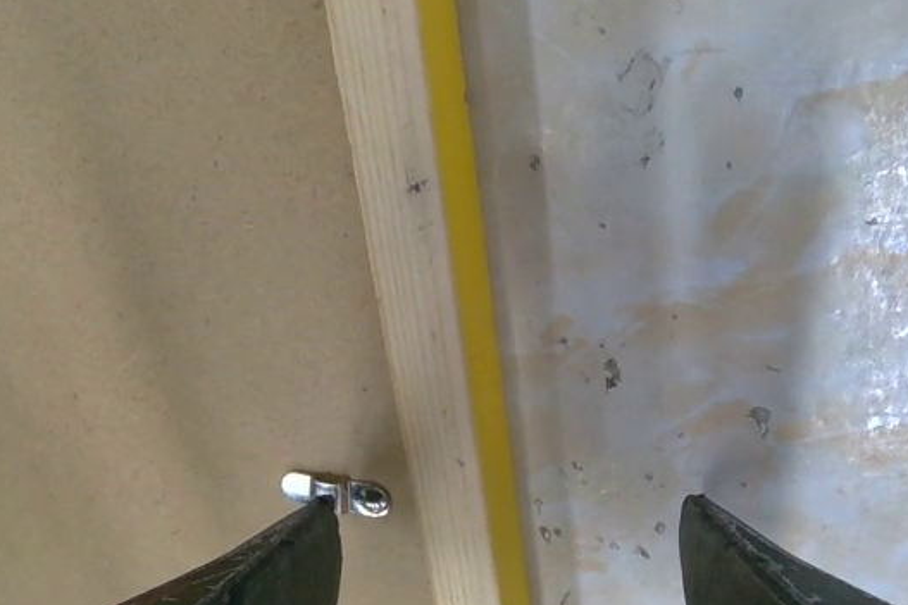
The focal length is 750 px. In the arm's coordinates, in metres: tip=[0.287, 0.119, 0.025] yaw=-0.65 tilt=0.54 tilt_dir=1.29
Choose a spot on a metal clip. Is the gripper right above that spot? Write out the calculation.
Metal clip: pixel (369, 500)
Where the gripper would land: (511, 508)
Gap right in the picture ~ -0.034 m
Gap up in the picture ~ -0.005 m
Picture right, in the arm's axes = (cos(yaw), sin(yaw)) = (cos(-0.65), sin(-0.65)) = (0.796, -0.605)
Picture up, in the arm's axes = (-sin(yaw), cos(yaw)) = (0.605, 0.796)
Move = gap right * picture right + gap up * picture up = -0.034 * (0.796, -0.605) + (-0.005) * (0.605, 0.796) = (-0.030, 0.017) m
New position = tip + move = (0.287, 0.119) + (-0.030, 0.017) = (0.257, 0.136) m
Distance to move = sqrt((-0.030)**2 + 0.017**2) = 0.034 m
Lined up (within 0.02 m)? 0.034 >= 0.02, so no
